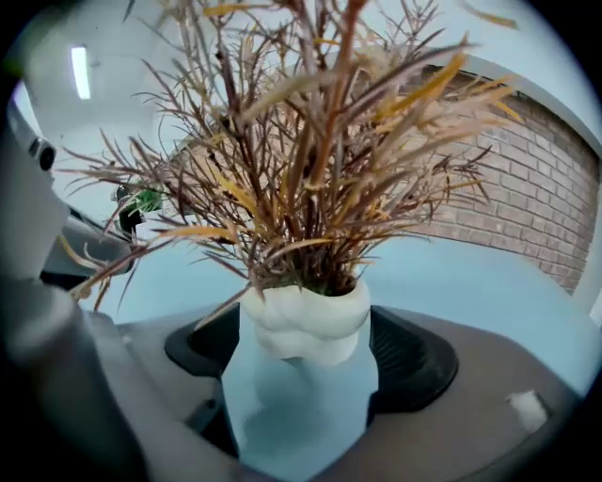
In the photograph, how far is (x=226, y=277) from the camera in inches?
8.51

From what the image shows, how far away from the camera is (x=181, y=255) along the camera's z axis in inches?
11.35

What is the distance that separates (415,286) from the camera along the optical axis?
178 mm

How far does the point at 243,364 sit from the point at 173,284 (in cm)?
19.8

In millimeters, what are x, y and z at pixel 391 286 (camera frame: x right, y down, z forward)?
(134, 71, 186)

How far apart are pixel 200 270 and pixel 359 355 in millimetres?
280

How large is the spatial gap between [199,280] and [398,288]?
1.038 feet

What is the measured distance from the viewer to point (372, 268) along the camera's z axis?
236 mm

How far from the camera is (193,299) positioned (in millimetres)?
162

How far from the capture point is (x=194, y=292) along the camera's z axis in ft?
0.581

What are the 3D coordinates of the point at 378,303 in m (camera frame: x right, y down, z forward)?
(0.096, 0.081, 0.158)

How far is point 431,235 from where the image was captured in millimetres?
388

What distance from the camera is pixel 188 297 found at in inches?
6.46

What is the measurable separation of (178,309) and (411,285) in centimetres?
33.5

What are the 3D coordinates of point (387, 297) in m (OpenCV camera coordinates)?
(0.115, 0.078, 0.167)

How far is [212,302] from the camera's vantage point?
0.159 meters
